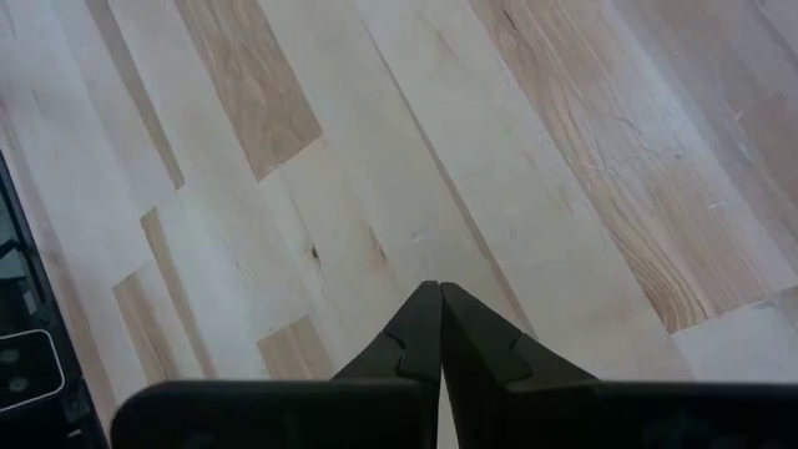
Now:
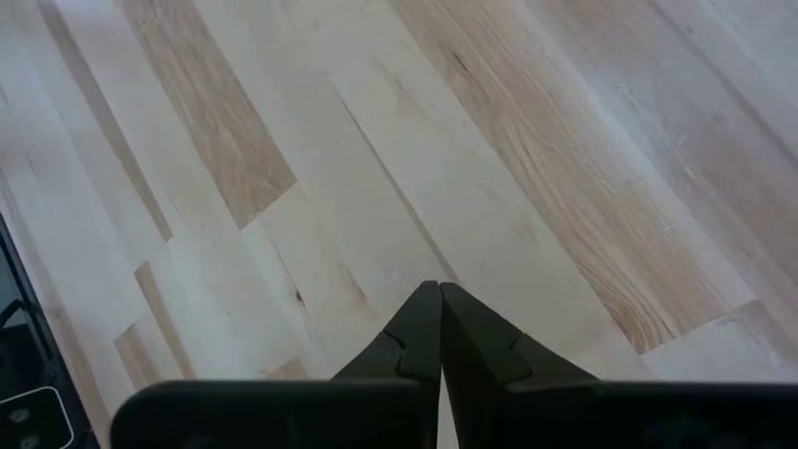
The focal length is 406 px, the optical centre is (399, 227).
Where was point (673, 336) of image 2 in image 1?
[708, 317]
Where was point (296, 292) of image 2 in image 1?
[312, 249]
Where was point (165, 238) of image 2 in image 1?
[176, 185]
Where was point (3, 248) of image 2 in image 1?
[0, 185]
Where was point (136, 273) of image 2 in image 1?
[143, 220]
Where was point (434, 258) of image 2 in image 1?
[463, 221]
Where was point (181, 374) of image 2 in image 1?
[182, 326]
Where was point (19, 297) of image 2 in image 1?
[14, 237]
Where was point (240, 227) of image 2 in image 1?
[258, 178]
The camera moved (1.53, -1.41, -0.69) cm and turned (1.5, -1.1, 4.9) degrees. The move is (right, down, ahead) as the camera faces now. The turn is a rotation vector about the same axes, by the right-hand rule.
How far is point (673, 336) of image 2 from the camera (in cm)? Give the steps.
In image 1: (708, 317)
Lens distortion: small
Without the rotation = (708, 317) rotated by (-1.5, 1.1, -4.9) degrees = (729, 302)
Disparity in x = 729 - 673 = 56 px
Pixels from centre = 729 - 399 = 330 px
Depth = (focal length * move right - pixels from centre * move ahead) / disparity = (406 * 1.53 - 330 * (-0.69)) / 56 = (621.18 - (-227.7)) / 56 = 848.88 / 56 = 15.2 cm
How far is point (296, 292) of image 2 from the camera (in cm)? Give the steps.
In image 1: (312, 249)
Lens distortion: small
Without the rotation = (312, 249) rotated by (-1.5, 1.1, -4.9) degrees = (323, 267)
Disparity in x = 323 - 296 = 27 px
Pixels from centre = 323 - 399 = -76 px
Depth = (focal length * move right - pixels from centre * move ahead) / disparity = (406 * 1.53 - (-76) * (-0.69)) / 27 = (621.18 - 52.44) / 27 = 568.74 / 27 = 21.1 cm
